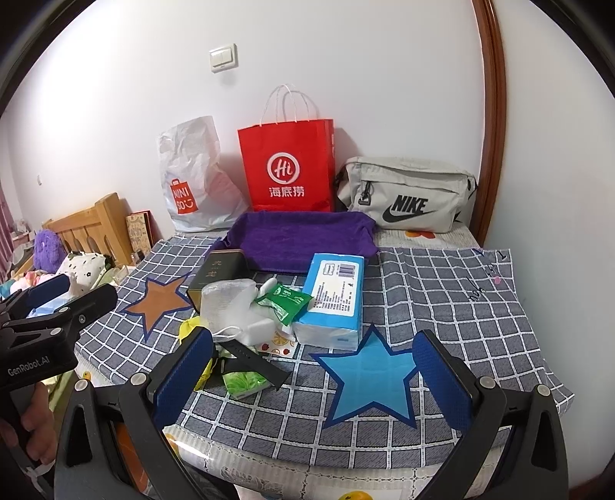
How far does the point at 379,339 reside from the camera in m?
0.33

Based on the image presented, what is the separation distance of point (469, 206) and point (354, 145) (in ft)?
1.42

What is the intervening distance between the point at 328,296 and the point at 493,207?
643 mm

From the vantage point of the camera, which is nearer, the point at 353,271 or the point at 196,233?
the point at 353,271

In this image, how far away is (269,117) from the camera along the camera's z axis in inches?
23.20

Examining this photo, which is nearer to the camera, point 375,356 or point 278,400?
point 278,400

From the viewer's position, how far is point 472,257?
1.520 ft

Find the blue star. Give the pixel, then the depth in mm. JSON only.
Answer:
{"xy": [370, 378], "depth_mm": 279}

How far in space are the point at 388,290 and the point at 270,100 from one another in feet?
1.95

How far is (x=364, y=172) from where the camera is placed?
1.805 ft

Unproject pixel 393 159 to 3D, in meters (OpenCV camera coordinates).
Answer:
(0.207, -0.261, 0.541)

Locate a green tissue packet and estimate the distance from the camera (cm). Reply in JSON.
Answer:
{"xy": [244, 382], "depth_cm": 26.8}

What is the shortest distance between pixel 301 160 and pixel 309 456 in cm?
57.9

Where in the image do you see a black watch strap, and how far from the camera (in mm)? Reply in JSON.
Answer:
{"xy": [255, 360], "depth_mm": 286}

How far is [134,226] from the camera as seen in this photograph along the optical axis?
831 mm

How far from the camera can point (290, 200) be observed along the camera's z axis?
614 millimetres

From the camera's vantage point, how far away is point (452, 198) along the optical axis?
0.52 metres

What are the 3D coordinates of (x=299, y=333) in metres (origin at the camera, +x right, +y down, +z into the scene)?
(-0.018, 0.098, 0.317)

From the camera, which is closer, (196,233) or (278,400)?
(278,400)

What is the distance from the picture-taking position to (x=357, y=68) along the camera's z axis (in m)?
0.47
